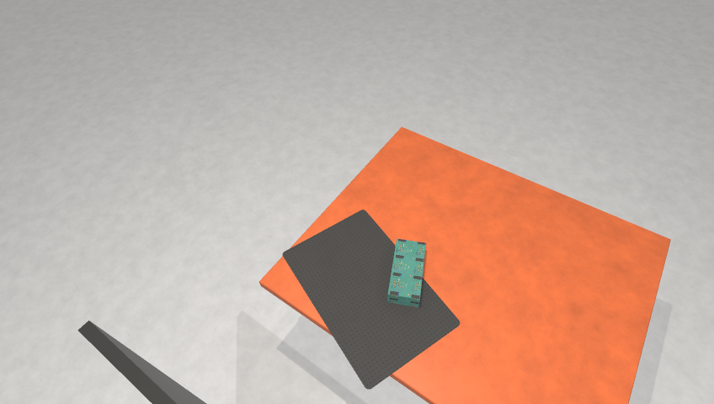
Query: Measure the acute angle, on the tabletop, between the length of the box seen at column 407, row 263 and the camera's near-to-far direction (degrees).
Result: 13
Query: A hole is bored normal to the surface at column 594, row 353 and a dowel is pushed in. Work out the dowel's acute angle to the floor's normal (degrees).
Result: 0
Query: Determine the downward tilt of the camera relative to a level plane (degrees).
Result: 51
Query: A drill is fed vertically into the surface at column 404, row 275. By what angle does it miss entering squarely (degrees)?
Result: 0
